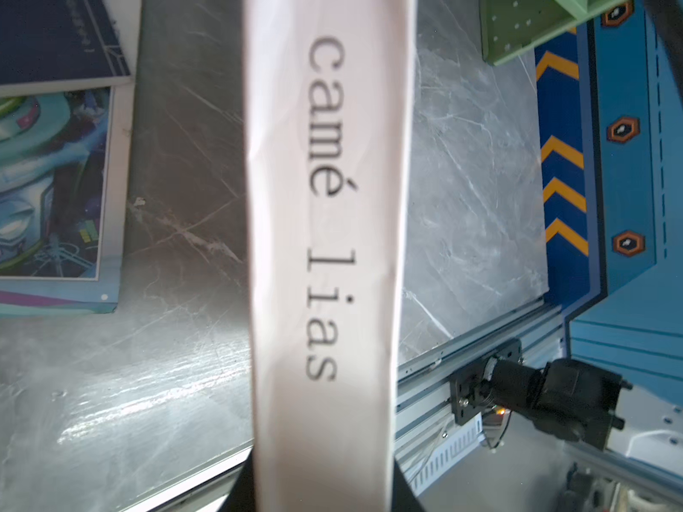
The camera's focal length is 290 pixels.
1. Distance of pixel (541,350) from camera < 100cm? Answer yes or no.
Yes.
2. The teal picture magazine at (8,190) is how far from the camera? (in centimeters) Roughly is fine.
Around 15cm.
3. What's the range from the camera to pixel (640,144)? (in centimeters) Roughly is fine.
The camera is 55cm from pixel (640,144).
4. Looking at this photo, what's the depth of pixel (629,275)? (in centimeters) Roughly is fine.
59cm, roughly.
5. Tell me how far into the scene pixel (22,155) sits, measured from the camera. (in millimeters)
It's roughly 155mm from the lens.
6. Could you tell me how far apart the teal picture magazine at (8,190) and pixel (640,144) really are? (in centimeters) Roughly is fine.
Roughly 84cm.
